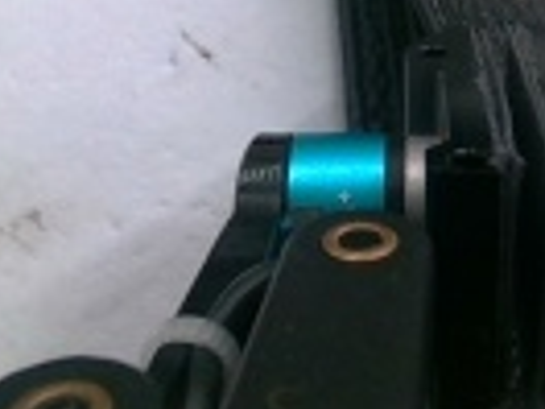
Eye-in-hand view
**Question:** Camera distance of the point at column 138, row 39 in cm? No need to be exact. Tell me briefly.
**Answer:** 13 cm.

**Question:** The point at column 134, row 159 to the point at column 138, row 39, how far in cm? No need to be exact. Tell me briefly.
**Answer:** Looks like 2 cm.

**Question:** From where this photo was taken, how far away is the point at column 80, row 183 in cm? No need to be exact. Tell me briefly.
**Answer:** Depth: 12 cm.

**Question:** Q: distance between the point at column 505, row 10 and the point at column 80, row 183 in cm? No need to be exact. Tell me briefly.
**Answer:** I get 6 cm.

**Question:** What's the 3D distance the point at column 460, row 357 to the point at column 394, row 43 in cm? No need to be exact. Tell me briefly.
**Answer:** That's roughly 5 cm.

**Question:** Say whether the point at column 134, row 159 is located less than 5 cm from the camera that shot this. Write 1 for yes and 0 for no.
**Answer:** 0

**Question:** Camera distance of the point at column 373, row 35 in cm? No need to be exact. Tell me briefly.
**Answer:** 12 cm, roughly.

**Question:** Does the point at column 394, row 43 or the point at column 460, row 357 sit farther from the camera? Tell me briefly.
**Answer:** The point at column 394, row 43 lies farther out.

